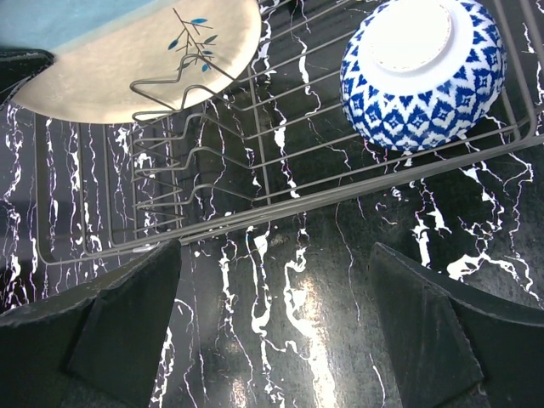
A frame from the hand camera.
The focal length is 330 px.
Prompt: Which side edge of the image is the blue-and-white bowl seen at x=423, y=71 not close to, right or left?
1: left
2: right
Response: 1

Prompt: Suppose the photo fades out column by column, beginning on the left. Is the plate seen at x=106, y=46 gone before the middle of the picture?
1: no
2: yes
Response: 2

